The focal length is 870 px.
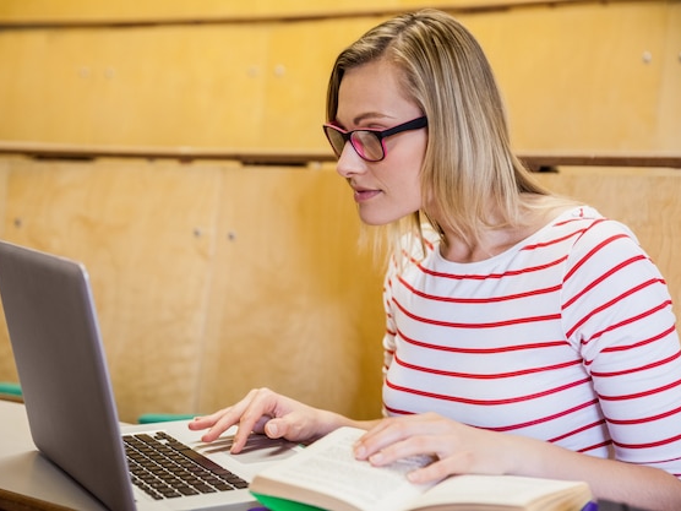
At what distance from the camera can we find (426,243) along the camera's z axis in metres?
1.30

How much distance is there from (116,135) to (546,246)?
1732 mm

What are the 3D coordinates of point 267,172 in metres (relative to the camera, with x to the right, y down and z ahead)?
(-0.15, -0.17, 1.78)

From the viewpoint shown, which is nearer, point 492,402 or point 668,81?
point 492,402

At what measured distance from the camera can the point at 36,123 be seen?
8.49 ft

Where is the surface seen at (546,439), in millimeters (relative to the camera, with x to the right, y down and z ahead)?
(247, 220, 1040)

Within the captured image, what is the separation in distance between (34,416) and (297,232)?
91cm

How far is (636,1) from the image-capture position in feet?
6.19

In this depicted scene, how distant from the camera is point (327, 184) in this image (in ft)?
5.60

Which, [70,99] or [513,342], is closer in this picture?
[513,342]

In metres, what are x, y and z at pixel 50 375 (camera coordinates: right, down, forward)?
(-0.26, 0.11, 0.78)

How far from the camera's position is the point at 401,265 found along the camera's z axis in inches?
51.6

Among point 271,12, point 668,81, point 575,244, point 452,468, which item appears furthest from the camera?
point 271,12

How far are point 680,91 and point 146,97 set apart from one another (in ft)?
4.73

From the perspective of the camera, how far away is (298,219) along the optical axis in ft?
5.69

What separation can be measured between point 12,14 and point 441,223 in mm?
1951

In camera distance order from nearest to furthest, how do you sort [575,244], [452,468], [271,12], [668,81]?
[452,468] < [575,244] < [668,81] < [271,12]

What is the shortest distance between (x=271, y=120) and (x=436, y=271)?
125 centimetres

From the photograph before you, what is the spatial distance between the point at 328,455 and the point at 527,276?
17.1 inches

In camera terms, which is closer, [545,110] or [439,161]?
[439,161]

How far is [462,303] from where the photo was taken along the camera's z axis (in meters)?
1.14

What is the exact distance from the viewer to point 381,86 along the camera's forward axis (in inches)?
43.8

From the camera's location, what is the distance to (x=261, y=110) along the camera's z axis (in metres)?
2.37
